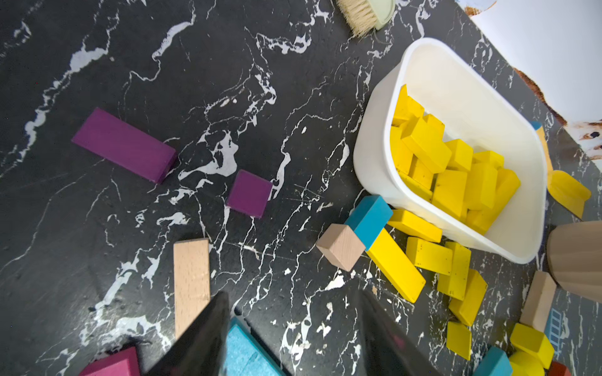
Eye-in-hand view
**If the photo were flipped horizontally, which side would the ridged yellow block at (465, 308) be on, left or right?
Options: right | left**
left

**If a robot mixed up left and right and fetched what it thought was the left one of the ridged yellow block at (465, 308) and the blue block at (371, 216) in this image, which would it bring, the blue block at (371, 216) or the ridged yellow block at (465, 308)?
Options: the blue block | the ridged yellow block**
the ridged yellow block

